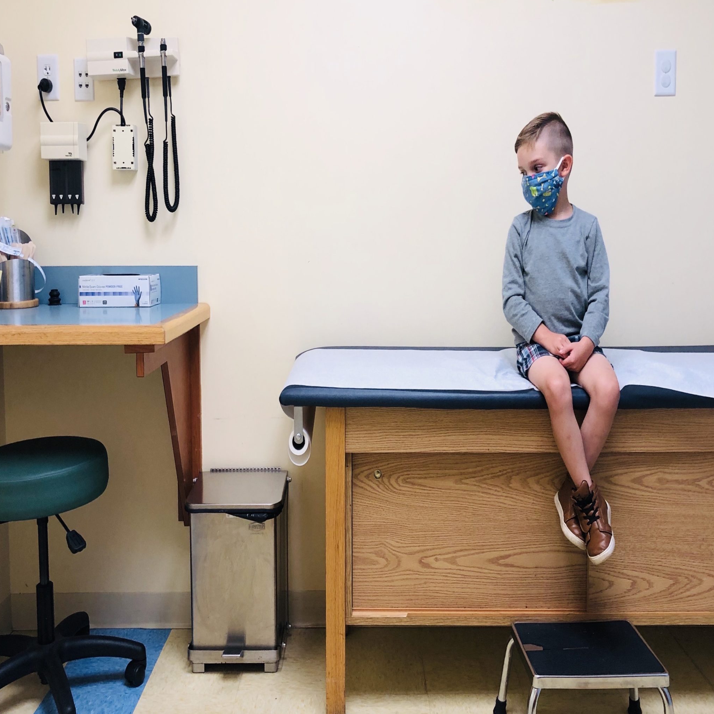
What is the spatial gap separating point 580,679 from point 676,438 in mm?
559

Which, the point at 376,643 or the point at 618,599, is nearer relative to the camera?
the point at 618,599

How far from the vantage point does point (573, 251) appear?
5.48 feet

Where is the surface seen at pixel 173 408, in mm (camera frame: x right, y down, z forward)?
(-487, 136, 1848)

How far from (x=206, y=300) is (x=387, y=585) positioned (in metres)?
0.94

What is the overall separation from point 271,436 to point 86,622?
726mm

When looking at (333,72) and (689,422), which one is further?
(333,72)

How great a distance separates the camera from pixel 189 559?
6.35ft

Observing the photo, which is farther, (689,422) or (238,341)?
(238,341)

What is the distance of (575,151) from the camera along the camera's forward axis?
1945mm

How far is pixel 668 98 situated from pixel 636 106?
9cm

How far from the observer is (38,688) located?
5.86 feet

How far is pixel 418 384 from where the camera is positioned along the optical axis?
1.52 m

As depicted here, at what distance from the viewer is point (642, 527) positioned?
1624mm

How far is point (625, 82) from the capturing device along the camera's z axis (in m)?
1.92

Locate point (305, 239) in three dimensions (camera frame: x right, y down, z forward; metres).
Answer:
(-0.15, -0.34, 1.99)

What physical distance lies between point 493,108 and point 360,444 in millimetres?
1036

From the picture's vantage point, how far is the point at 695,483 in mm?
1613

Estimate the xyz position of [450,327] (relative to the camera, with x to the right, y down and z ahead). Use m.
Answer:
(0.27, -0.09, 2.02)

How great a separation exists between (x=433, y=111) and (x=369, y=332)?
651 mm

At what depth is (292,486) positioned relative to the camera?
2.08 m
